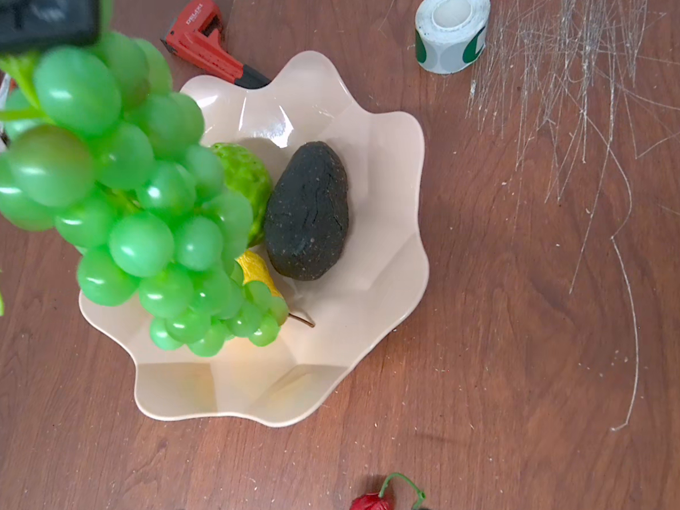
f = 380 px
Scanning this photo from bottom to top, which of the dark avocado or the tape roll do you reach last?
the tape roll
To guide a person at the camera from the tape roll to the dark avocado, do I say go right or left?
left
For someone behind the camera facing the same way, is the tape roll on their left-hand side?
no
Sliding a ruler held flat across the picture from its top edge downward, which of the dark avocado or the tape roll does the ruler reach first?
the tape roll
